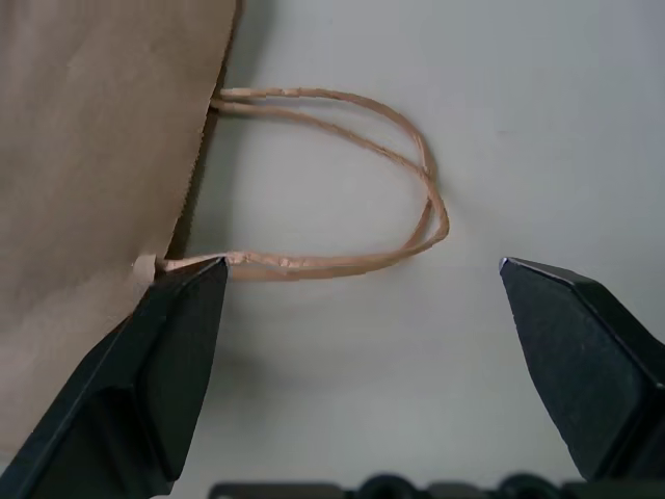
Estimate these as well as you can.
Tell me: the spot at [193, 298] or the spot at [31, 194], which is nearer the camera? the spot at [193, 298]
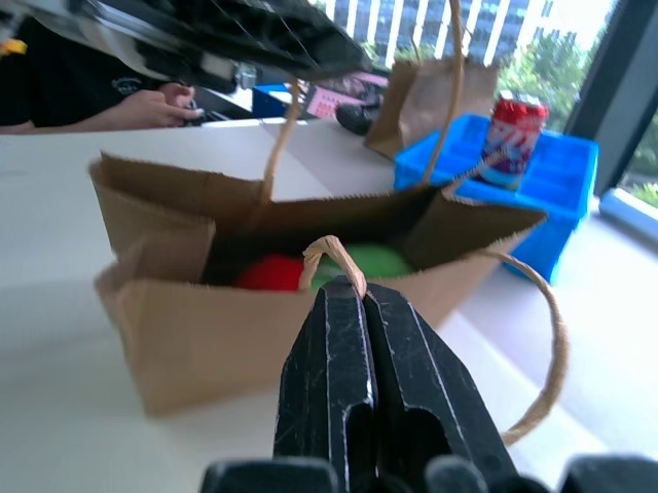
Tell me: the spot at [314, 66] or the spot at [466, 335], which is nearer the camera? the spot at [314, 66]
